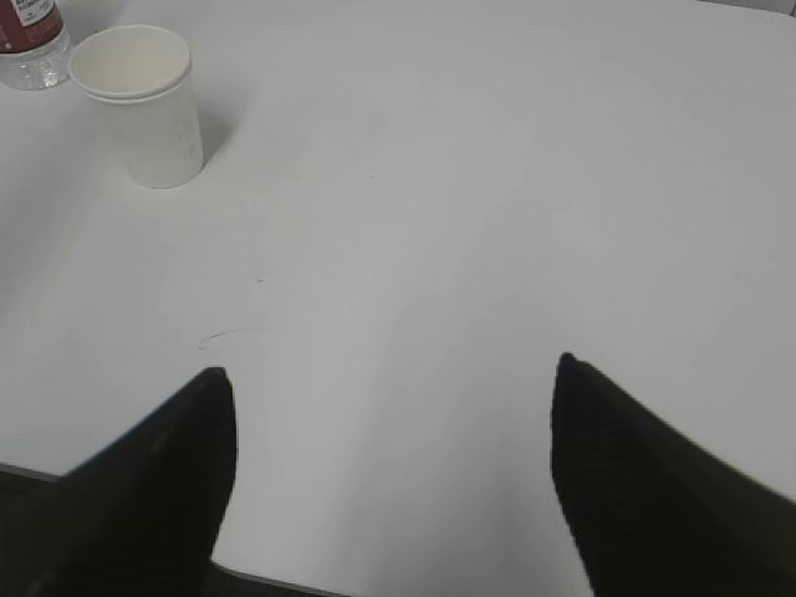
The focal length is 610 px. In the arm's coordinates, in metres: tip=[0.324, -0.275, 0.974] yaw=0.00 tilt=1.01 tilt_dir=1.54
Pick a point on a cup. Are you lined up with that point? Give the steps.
Cup: at (131, 69)
Going straight down, the gripper lands at: (368, 572)
Error right in the image ≈ -0.163 m
Error up in the image ≈ 0.303 m
Image right, in the arm's axes = (cos(yaw), sin(yaw)) = (cos(0.00), sin(0.00)) = (1.000, 0.000)
Image up, in the arm's axes = (-sin(yaw), cos(yaw)) = (0.000, 1.000)
Move = error right · image right + error up · image up = -0.163 · (1.000, 0.000) + 0.303 · (0.000, 1.000) = (-0.163, 0.303) m
New position = tip + move = (0.324, -0.275) + (-0.163, 0.303) = (0.161, 0.028) m
Length of the move = √((-0.163)² + 0.303²) = 0.344 m
Lined up (within 0.02 m)? 0.344 ≥ 0.02, so no
